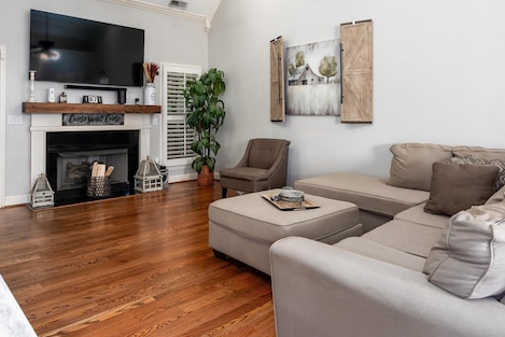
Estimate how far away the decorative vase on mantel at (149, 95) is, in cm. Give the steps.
Edges: (149, 83), (149, 105)
Physical span ≈ 36.5 cm
Span in pixels = 105 - 83 = 22 px
Focal length ≈ 350 px
Distance = focal length * physical span / span in pixels = 350 * 36.5 / 22 = 580.7 cm
